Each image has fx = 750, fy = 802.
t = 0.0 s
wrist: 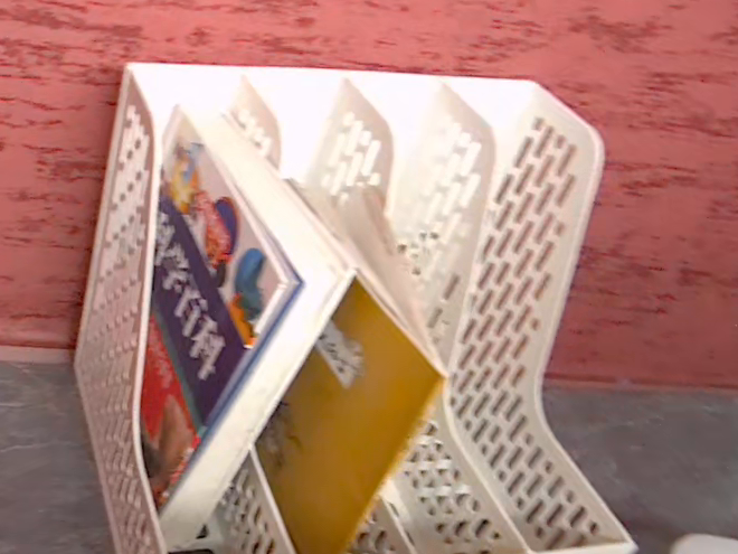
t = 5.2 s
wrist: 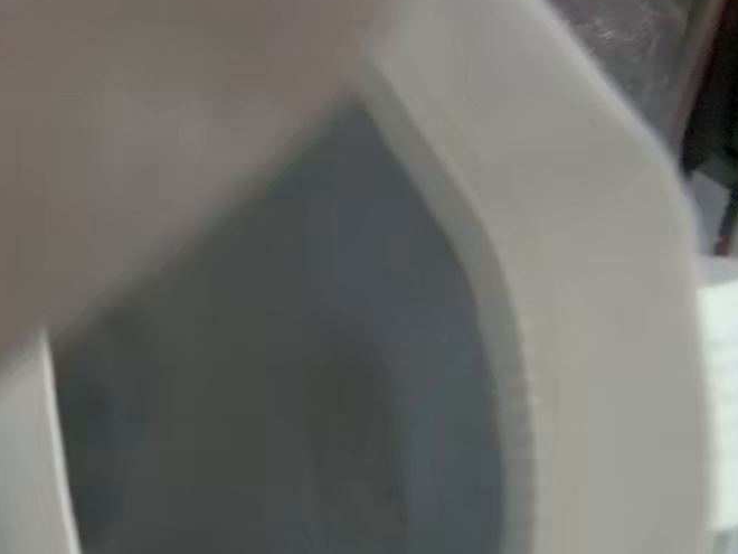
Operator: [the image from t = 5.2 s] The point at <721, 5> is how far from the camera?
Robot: It's roughly 0.516 meters from the lens.
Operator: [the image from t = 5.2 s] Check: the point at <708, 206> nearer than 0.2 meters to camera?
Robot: no
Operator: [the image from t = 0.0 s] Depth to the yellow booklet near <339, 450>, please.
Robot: Maybe 0.484 meters.
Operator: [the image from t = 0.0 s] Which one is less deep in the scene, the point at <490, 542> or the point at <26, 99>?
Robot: That would be the point at <26, 99>.
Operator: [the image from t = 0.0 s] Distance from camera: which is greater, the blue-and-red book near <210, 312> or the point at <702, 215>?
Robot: The farther one is the point at <702, 215>.
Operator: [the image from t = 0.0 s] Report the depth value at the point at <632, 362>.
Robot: The point at <632, 362> sits about 0.921 meters away.
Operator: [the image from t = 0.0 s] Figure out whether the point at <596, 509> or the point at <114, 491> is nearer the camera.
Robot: Pretty sure it's the point at <114, 491>.
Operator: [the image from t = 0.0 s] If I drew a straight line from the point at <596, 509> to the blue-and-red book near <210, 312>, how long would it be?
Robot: Somewhere around 0.315 meters.
